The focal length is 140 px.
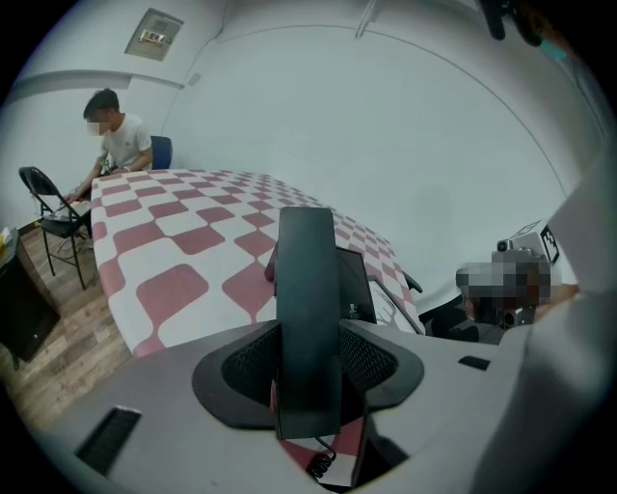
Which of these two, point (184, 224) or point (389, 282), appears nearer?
point (184, 224)

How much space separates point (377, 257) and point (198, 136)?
2012mm

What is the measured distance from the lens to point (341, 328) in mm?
93

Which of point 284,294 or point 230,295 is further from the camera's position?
point 230,295

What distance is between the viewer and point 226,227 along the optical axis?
28.9 cm

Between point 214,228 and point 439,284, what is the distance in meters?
1.294

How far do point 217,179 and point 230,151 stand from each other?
0.847m

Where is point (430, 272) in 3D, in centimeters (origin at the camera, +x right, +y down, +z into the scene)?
(84.6, 17.3, 82.0)

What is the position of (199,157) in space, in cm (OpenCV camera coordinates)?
(-118.3, -98.0, 121.3)

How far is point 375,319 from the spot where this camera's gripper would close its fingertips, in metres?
0.090

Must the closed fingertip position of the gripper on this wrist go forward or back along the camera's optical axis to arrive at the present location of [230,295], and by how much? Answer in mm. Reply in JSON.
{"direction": "forward", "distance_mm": 64}

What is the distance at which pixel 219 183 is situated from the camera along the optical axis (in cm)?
48.8

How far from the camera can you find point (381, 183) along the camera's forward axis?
778 mm

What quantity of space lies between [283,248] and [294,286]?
2.8 cm

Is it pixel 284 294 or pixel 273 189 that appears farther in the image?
pixel 273 189

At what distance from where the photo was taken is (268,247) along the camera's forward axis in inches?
11.73

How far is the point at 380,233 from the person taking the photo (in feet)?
2.880

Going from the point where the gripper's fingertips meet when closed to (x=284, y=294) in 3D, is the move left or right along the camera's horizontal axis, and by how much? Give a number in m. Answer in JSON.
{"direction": "left", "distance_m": 0.024}

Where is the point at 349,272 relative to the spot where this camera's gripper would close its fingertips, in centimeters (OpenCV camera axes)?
(4.3, -2.3, 6.1)

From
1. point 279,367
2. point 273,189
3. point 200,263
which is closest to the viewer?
point 279,367

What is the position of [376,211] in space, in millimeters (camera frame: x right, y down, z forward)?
(430, -224, 846)

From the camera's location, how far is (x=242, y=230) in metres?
0.307

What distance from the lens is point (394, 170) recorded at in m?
0.720

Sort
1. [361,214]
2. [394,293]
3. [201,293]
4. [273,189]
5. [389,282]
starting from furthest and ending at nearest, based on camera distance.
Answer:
[361,214] > [273,189] > [389,282] > [394,293] > [201,293]

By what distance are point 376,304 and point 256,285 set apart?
0.777 ft

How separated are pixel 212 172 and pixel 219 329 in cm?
73.7

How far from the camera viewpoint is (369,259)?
1.586 ft
